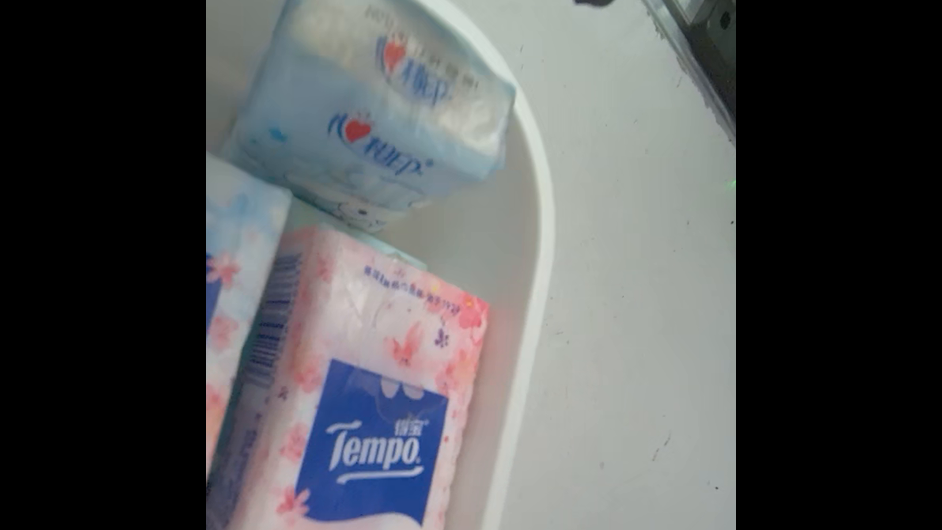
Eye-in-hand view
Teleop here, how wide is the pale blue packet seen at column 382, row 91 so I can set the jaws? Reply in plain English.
About 1.9 inches.
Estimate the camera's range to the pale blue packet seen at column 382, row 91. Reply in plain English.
That's 3.8 inches.
